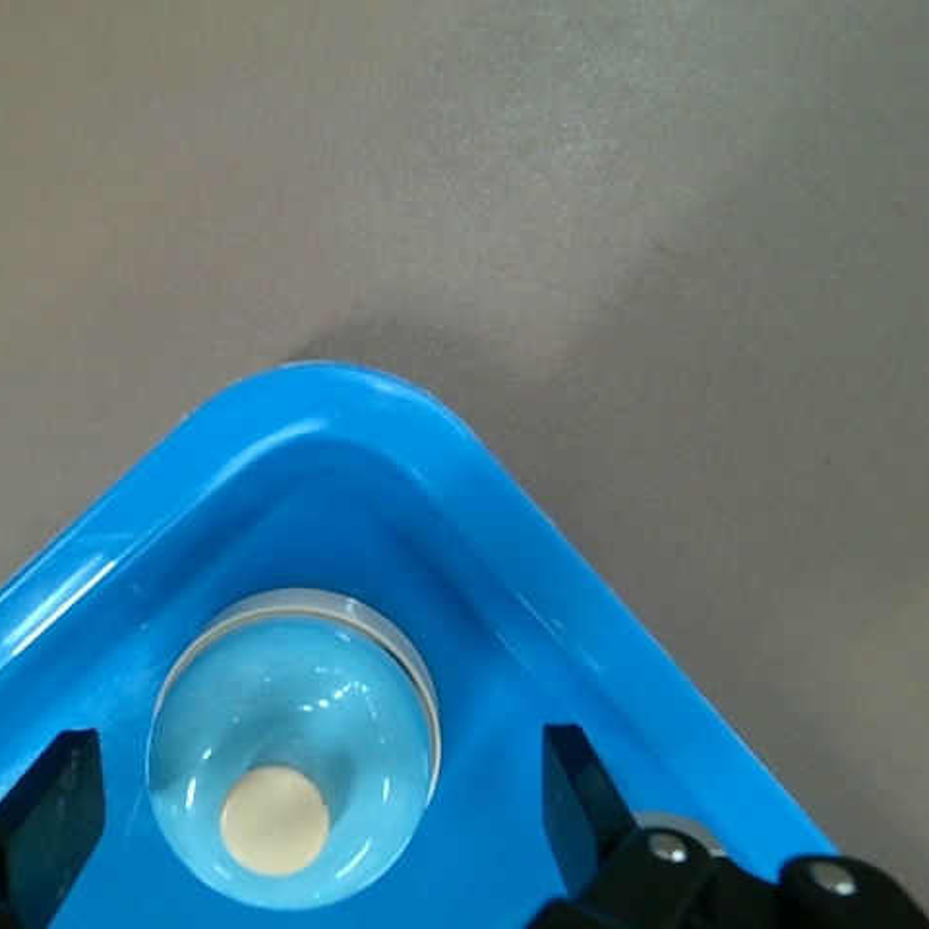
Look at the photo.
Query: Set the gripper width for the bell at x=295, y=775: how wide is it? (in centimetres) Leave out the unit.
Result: 5.8
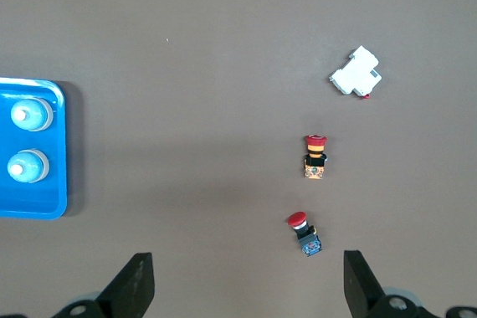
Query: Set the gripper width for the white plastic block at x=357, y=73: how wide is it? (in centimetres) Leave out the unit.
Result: 8.2
